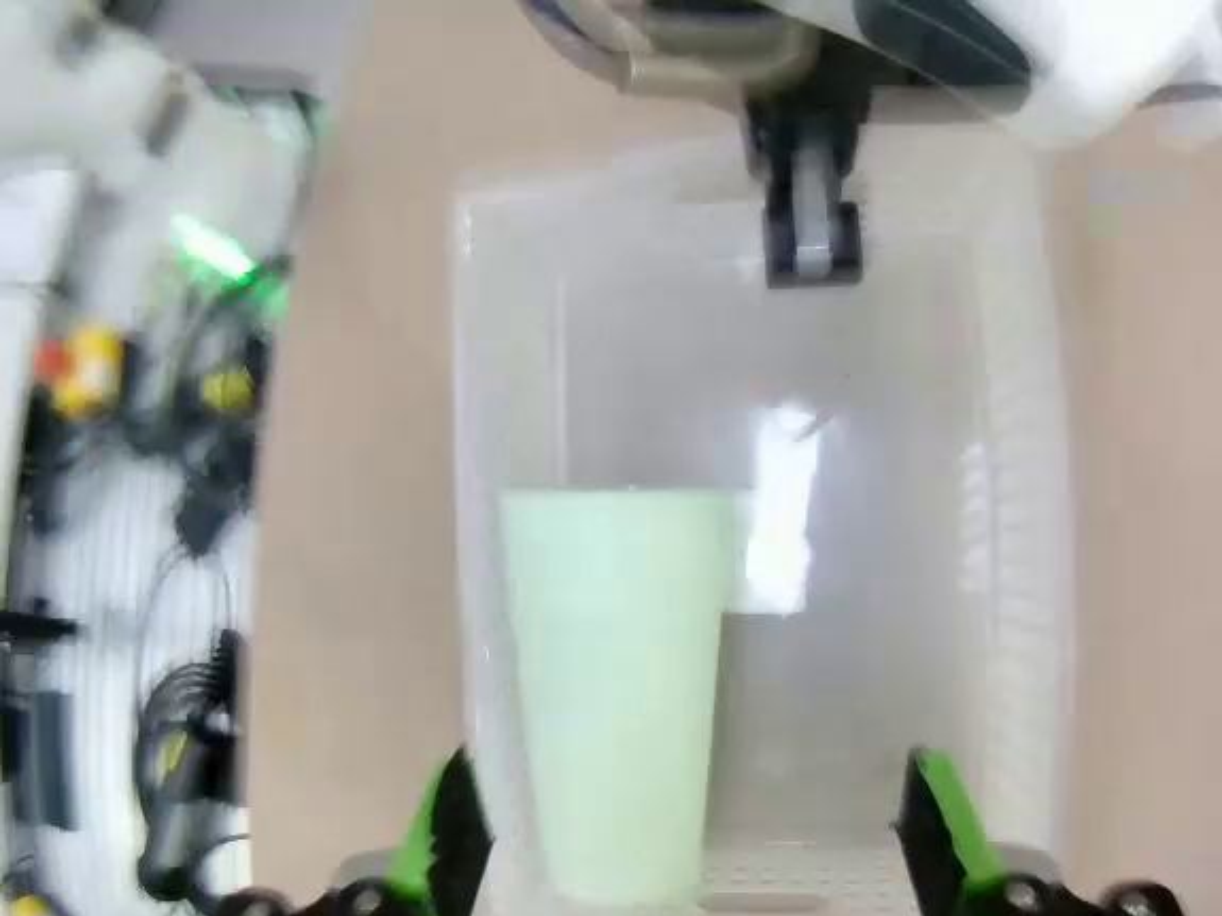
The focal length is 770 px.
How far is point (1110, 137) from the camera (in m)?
0.321
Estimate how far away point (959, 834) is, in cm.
10.6
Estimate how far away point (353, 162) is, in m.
0.423
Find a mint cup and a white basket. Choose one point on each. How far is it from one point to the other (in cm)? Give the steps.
Mint cup: pixel (617, 574), depth: about 24.4 cm
White basket: pixel (927, 370), depth: about 33.5 cm
Offset across the image: about 15.8 cm
Depth offset = 33.5 - 24.4 = 9.1 cm
Straight-line distance = sqrt(offset across the image^2 + depth offset^2) = sqrt(15.8^2 + 9.1^2) = 18.2 cm
